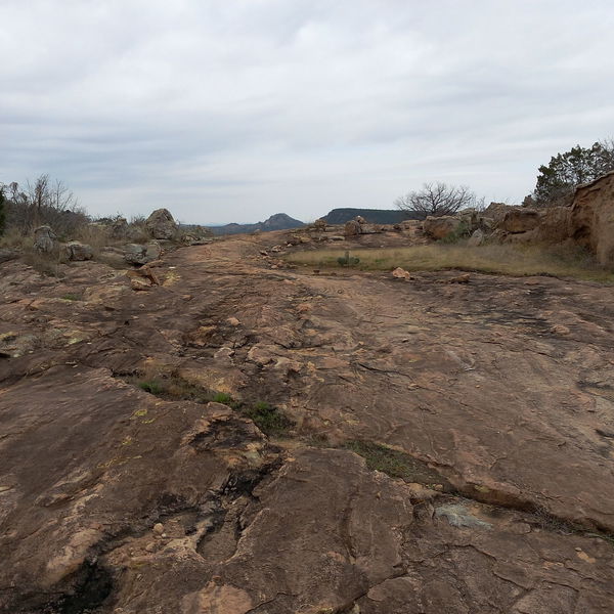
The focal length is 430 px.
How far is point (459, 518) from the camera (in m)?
2.195
